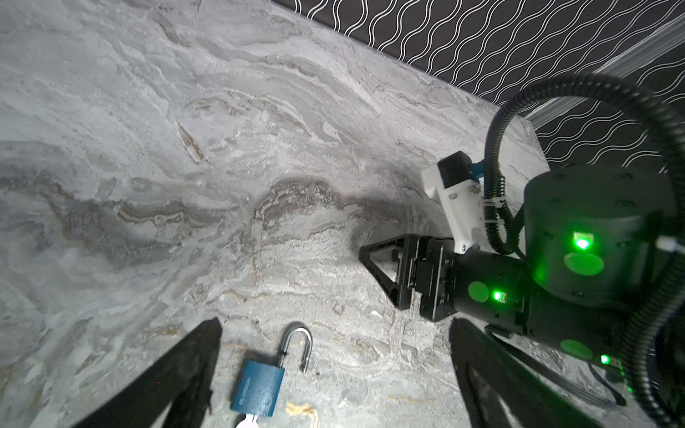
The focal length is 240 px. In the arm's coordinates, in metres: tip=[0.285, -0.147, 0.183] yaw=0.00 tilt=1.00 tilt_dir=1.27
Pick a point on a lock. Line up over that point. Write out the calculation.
Lock: pixel (255, 398)
Spot straight below the gripper: (261, 334)
Gap right in the picture: about -0.002 m
Gap up in the picture: about -0.045 m
Picture right, in the arm's axes = (cos(yaw), sin(yaw)) = (cos(0.00), sin(0.00)) = (1.000, 0.000)
Picture up, in the arm's axes = (-sin(yaw), cos(yaw)) = (0.000, 1.000)
Move = gap right * picture right + gap up * picture up = -0.002 * (1.000, 0.000) + (-0.045) * (0.000, 1.000) = (-0.002, -0.045) m
New position = tip + move = (0.285, -0.147) + (-0.002, -0.045) = (0.283, -0.192) m
Length of the move = sqrt((-0.002)^2 + (-0.045)^2) = 0.045 m
Lined up before moving (within 0.02 m)? 0.045 >= 0.02, so no
